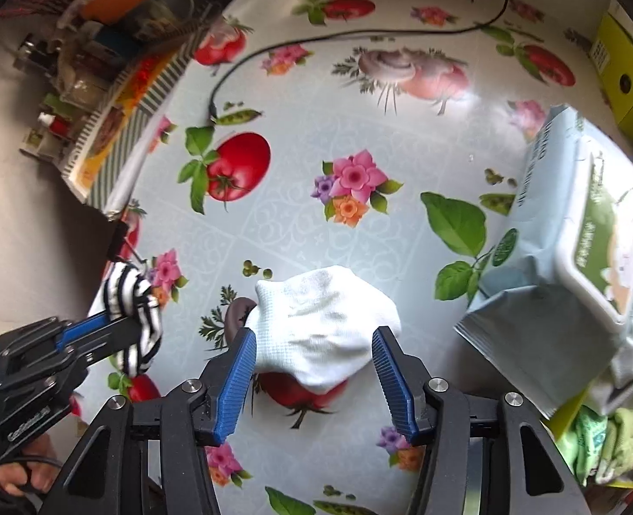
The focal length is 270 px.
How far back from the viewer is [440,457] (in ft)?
0.15

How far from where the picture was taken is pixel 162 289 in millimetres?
219

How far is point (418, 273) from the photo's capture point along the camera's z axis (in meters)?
0.16

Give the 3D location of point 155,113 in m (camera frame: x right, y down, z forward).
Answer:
(-0.227, -0.206, 0.290)

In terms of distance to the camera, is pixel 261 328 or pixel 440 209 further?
pixel 440 209

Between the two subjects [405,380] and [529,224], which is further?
[529,224]

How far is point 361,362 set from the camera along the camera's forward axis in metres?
0.13

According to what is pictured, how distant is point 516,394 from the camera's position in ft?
0.20

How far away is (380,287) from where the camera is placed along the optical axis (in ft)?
0.54

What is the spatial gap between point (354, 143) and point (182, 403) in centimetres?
18.9

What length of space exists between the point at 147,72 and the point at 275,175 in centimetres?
40.7

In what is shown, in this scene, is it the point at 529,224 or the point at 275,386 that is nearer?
the point at 529,224

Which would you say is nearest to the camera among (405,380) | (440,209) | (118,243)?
(405,380)

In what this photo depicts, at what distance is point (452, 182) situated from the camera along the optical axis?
0.525ft

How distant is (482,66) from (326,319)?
259 millimetres

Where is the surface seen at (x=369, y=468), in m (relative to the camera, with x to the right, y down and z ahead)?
(0.038, 0.146, 0.141)

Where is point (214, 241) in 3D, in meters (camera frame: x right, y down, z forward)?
(-0.083, -0.013, 0.207)

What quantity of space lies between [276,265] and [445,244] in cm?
11.5

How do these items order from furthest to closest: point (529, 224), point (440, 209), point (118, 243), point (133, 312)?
point (118, 243), point (440, 209), point (133, 312), point (529, 224)

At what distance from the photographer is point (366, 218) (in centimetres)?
17.4

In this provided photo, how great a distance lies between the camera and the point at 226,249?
0.20 metres

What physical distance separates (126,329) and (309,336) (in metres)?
0.11

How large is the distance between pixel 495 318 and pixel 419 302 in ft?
0.17
